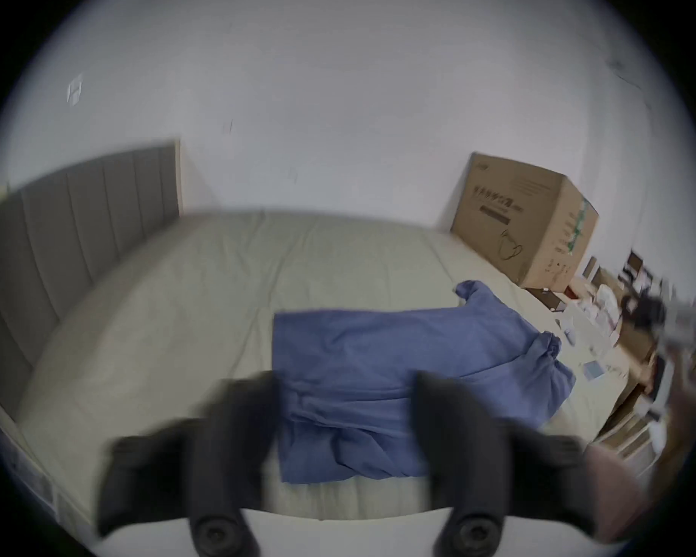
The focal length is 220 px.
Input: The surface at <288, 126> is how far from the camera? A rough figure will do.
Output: The surface at <288, 126> has a depth from the camera of 79 cm.
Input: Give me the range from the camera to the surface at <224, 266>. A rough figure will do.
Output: The surface at <224, 266> appears at a camera distance of 49 cm.
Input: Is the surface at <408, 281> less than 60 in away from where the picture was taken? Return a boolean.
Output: True
